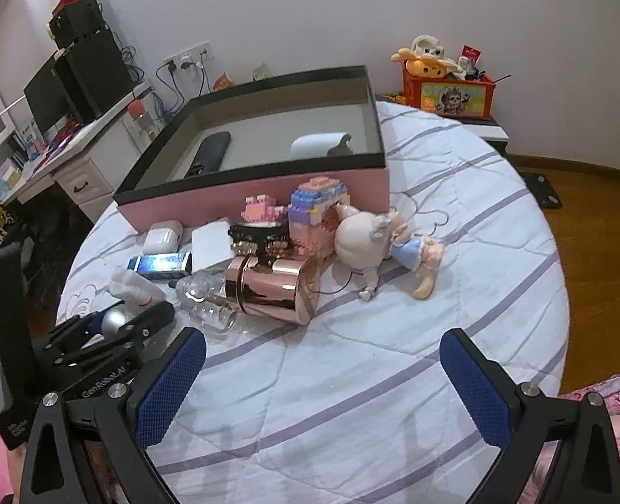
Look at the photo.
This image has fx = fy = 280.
**Question:** Is the separation between point (426, 295) and the camera under 29 centimeters? Yes or no?
**Answer:** yes

**Question:** Give me the depth of point (170, 83). Give it in cm. Just the number.
**Answer:** 102.8

**Question:** I want to know how far the doll at (381, 239) is from the camera. Give it in cm. Just the number.
**Answer:** 17.6

**Question:** Estimate depth: point (236, 53). Give it in cm. Just the number.
**Answer:** 93.8

**Question:** Seen from the camera, which is farther off, point (365, 78) or point (174, 362)?
**Answer:** point (365, 78)

